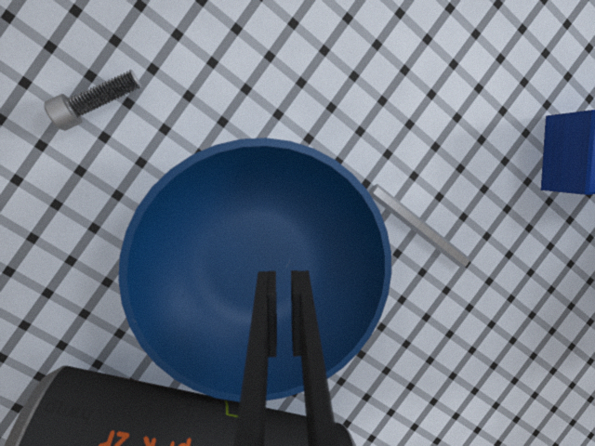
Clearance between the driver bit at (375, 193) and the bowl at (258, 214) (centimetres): 2 cm
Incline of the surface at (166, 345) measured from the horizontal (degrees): 62°
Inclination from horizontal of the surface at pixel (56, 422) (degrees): 49°
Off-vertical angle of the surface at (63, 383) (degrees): 8°
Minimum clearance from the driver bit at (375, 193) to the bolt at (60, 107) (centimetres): 11 cm
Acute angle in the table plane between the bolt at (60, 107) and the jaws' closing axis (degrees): 26°
